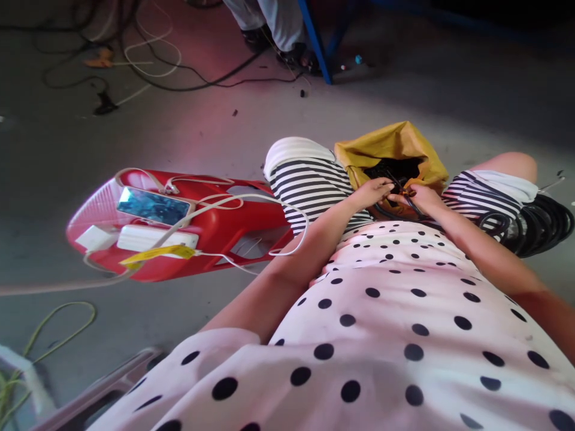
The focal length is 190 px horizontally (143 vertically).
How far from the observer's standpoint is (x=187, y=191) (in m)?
0.569

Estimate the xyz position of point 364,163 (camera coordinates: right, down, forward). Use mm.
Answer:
(271, -260, 663)

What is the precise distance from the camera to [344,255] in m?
0.310

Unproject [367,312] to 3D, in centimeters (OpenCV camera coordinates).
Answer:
(6.0, 10.3, 14.2)

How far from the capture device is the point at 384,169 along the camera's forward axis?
700 mm

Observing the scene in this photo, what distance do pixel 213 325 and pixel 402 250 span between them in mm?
248

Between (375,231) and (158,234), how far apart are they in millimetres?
455

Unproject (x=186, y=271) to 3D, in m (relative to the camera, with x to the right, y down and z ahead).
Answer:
(-0.217, 0.175, 0.598)

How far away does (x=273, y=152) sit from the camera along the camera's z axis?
435mm

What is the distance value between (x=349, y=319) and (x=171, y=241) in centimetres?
46.5

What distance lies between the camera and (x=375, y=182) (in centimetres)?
38.5

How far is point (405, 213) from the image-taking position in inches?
21.50

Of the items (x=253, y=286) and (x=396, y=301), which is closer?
(x=396, y=301)

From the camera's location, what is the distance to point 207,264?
63.1 cm

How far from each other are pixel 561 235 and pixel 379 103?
122.7cm

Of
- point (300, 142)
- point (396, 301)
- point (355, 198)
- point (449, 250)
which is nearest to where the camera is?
point (396, 301)

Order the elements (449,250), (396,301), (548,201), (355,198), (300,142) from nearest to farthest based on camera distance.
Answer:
1. (396,301)
2. (449,250)
3. (355,198)
4. (300,142)
5. (548,201)

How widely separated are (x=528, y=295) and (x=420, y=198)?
27.0 cm

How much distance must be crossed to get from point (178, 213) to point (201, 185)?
124 millimetres

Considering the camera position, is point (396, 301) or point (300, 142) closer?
point (396, 301)

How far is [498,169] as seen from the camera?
268mm

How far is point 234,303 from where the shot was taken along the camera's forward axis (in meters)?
0.266
